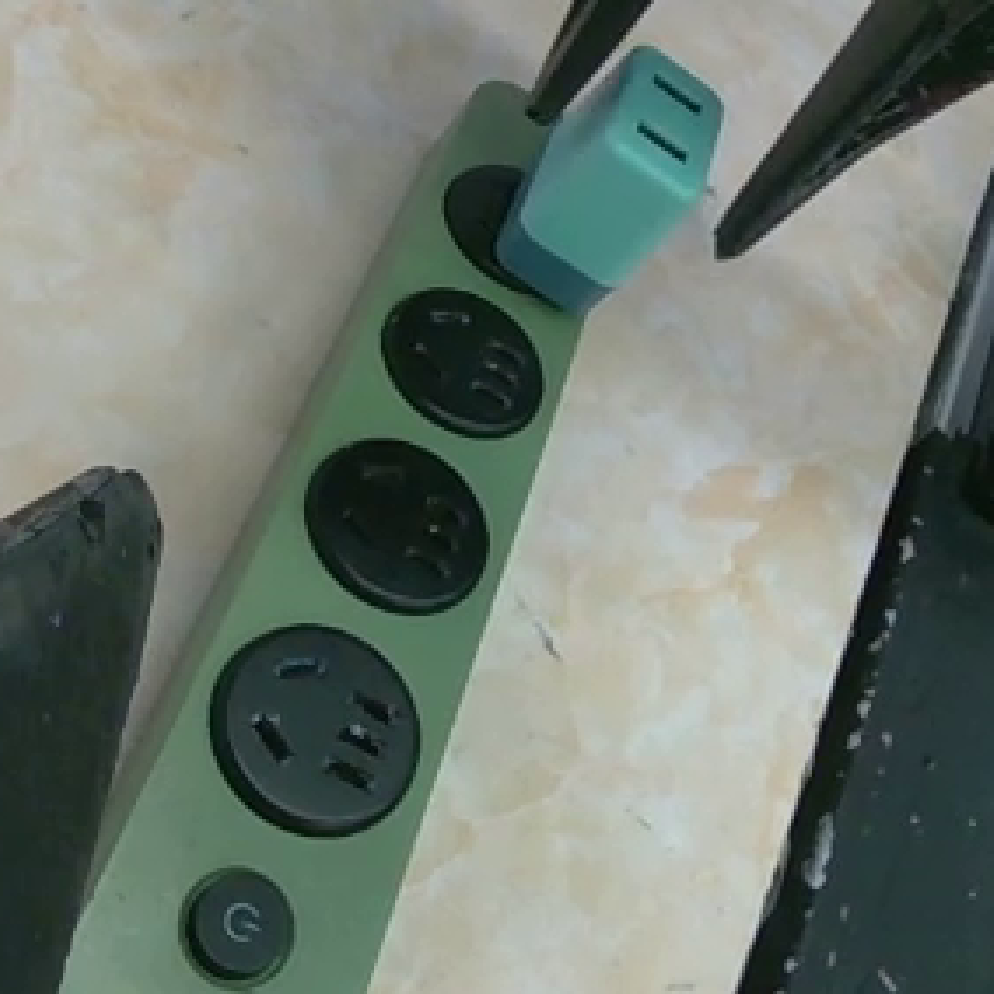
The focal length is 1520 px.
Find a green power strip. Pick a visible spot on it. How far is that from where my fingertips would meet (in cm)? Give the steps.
Where the fingertips would meet: at (588, 505), depth ≈ 14.9 cm
Green power strip: at (250, 883), depth ≈ 23.0 cm
Forward = object depth − fingertip depth = 23.0 − 14.9 = 8.1 cm
Right of the fingertips ≈ -5.2 cm
Down from the fingertips ≈ 6.9 cm
Total distance = √(forward² + right² + down²) = √(8.1² + (-5.2)² + 6.9²) = 11.8 cm
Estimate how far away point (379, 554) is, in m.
0.276
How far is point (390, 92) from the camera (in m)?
0.401
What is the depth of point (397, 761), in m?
0.254
